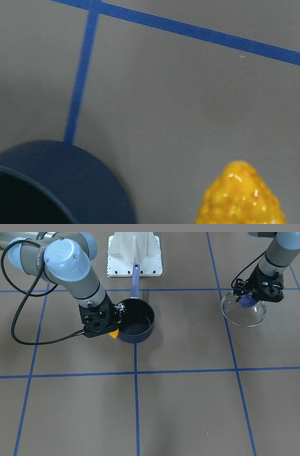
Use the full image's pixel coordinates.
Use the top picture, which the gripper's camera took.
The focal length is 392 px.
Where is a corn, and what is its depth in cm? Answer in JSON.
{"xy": [240, 218], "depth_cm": 14.7}
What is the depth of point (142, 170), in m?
0.342
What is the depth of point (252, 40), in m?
0.316
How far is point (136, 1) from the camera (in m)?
0.334
